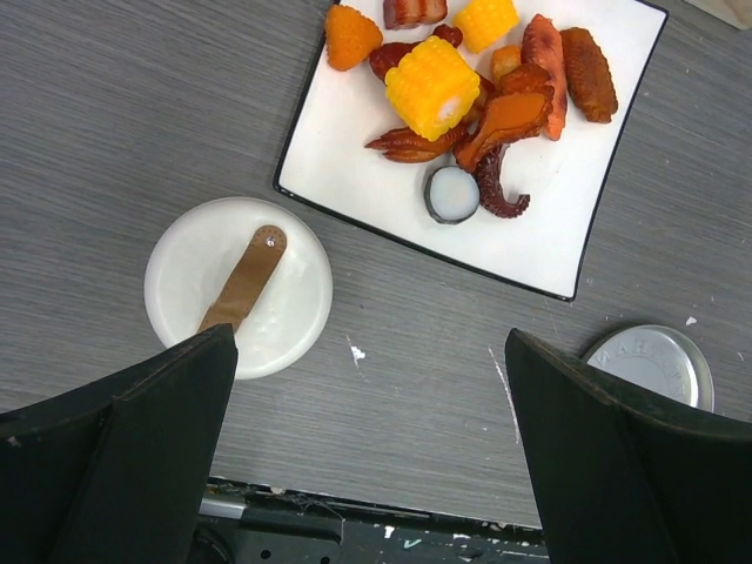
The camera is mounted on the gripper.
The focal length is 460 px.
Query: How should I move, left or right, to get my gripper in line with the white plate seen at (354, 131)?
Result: Left
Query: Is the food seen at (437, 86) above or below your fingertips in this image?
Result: Above
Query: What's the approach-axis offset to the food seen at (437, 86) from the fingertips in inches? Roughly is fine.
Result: 6 inches
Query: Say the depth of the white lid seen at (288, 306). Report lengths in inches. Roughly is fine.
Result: 11 inches
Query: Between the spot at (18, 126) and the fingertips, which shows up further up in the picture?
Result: The spot at (18, 126)
